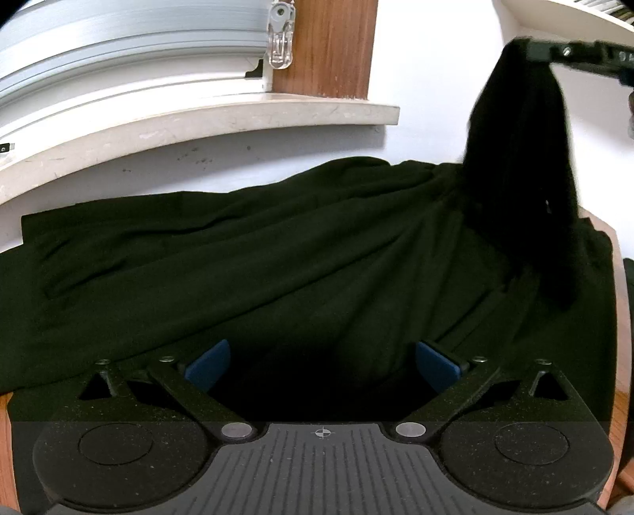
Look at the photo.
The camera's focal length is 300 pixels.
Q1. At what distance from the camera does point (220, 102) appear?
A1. About 227 millimetres from the camera.

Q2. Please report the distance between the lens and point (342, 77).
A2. Maybe 286 millimetres.

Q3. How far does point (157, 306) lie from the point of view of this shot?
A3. Roughly 151 millimetres.

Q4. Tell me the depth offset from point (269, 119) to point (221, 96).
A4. Around 40 millimetres deeper.

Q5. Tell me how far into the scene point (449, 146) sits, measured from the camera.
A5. Around 511 millimetres.

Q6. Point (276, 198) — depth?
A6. Looks like 266 millimetres.

